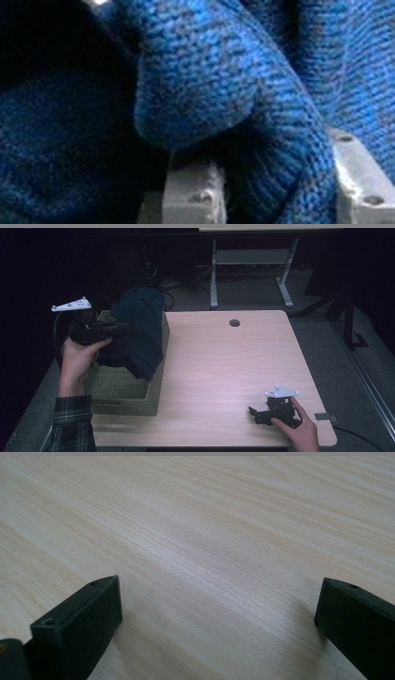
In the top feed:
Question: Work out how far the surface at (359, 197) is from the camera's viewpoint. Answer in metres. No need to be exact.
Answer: 0.08 m

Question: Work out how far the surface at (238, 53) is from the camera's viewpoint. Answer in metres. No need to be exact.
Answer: 0.08 m

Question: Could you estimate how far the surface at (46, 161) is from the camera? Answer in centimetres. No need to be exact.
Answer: 11 cm

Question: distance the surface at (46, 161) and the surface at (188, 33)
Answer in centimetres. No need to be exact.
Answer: 5 cm

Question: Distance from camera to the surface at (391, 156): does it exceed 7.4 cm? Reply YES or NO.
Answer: YES

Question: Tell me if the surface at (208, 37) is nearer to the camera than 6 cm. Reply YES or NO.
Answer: NO

